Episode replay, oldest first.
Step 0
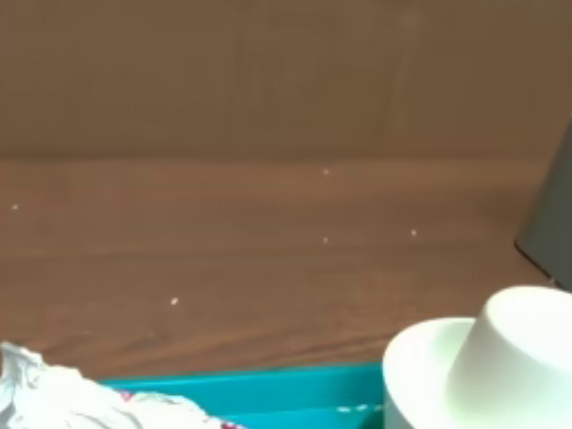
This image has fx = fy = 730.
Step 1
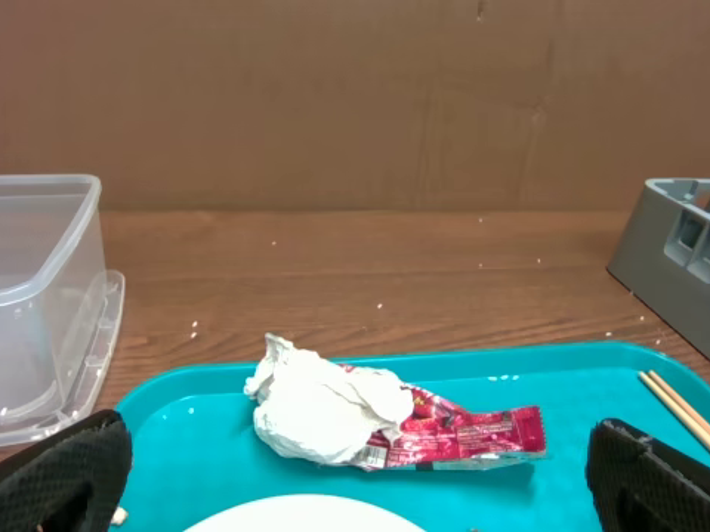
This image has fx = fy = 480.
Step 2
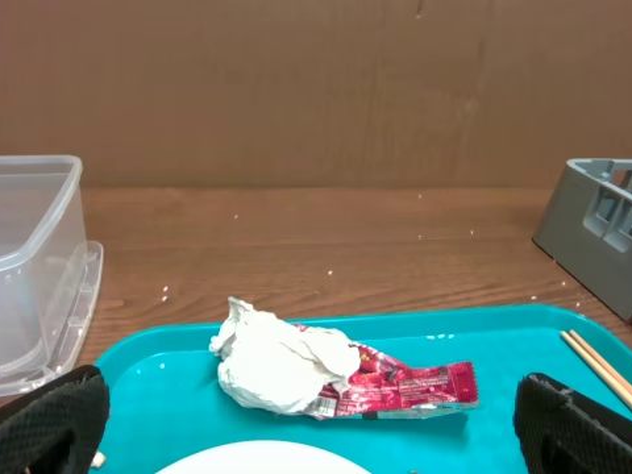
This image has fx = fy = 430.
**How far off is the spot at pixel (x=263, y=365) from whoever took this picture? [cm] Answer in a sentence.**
Relative to the camera, the spot at pixel (x=263, y=365) sits at a depth of 27.0 cm.

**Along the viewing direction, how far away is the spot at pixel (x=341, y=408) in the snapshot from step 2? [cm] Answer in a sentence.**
The spot at pixel (x=341, y=408) in the snapshot from step 2 is at a depth of 27.2 cm.

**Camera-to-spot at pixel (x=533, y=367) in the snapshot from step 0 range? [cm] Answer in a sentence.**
The range from the camera to the spot at pixel (x=533, y=367) in the snapshot from step 0 is 29.3 cm.

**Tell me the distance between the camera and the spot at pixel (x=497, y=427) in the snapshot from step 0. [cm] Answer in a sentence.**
The spot at pixel (x=497, y=427) in the snapshot from step 0 sits 29.8 cm from the camera.

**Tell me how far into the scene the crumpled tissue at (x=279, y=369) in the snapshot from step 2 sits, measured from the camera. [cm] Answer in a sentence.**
The camera depth at the crumpled tissue at (x=279, y=369) in the snapshot from step 2 is 26.9 cm.

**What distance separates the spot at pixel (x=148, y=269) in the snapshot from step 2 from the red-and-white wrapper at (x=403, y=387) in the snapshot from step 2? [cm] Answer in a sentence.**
The distance separating the spot at pixel (x=148, y=269) in the snapshot from step 2 and the red-and-white wrapper at (x=403, y=387) in the snapshot from step 2 is roughly 27.4 cm.

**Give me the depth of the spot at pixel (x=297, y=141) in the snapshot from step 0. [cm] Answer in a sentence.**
The spot at pixel (x=297, y=141) in the snapshot from step 0 sits 66.1 cm from the camera.

